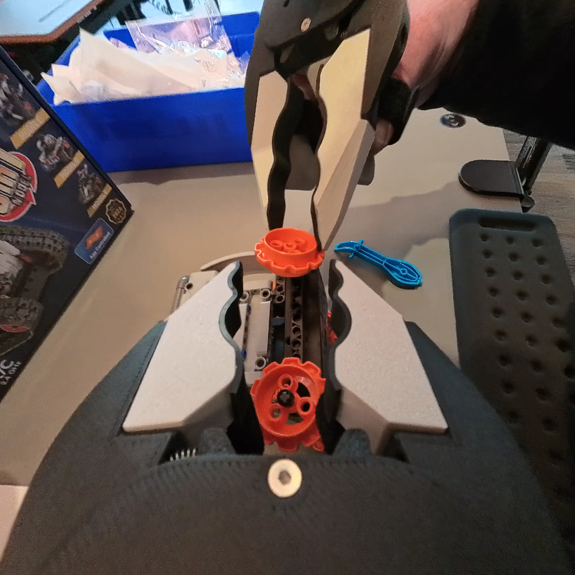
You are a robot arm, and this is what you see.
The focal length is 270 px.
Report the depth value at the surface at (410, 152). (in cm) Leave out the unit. 38.4
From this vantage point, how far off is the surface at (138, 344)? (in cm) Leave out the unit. 8.3
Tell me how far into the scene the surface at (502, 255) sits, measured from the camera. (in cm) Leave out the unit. 27.1
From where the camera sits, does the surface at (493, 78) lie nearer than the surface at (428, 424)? nope
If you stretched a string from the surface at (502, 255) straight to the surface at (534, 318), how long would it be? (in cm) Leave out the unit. 6.8
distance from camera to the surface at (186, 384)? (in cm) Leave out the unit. 7.0
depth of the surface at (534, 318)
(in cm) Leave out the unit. 23.7
